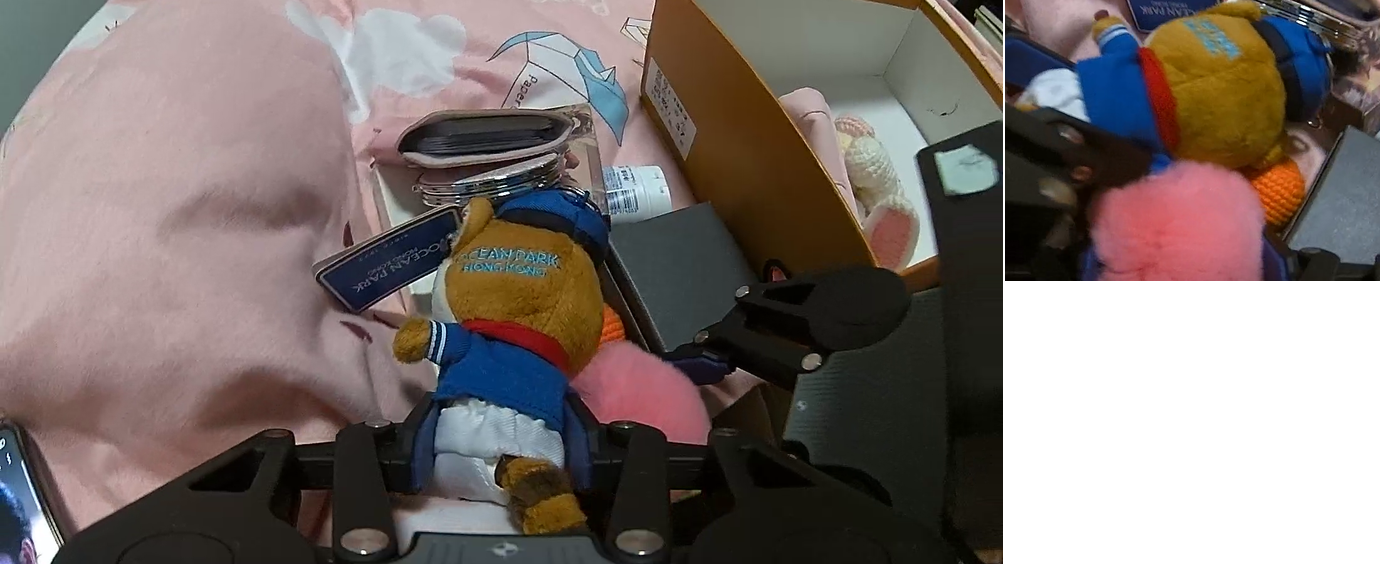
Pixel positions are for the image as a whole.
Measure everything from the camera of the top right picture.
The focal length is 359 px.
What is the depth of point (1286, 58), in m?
0.139
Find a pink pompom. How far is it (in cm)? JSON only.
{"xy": [1177, 237], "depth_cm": 10.5}
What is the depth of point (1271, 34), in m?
0.143
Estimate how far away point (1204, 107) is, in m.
0.130
